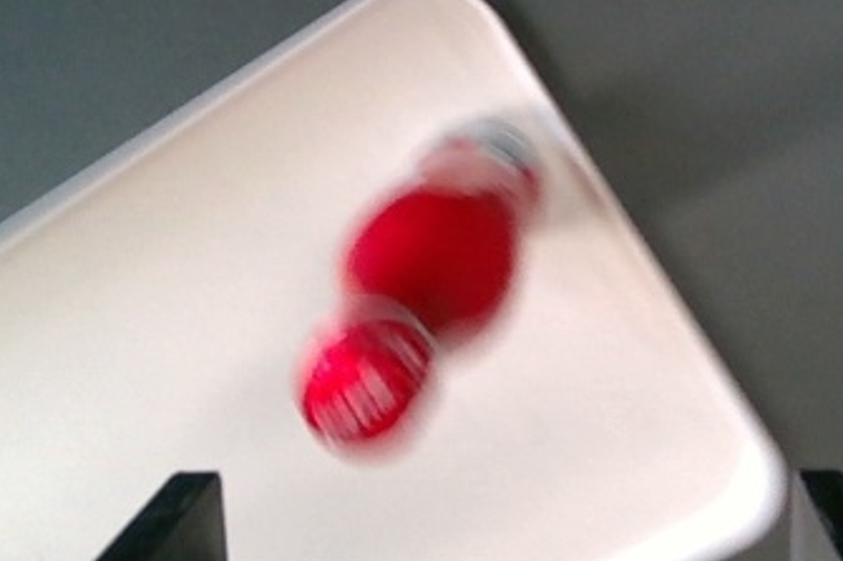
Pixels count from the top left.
What is the fingertip distance to the tray at (46, 459)?
a) 0.638m
b) 0.347m
c) 0.189m

b) 0.347m

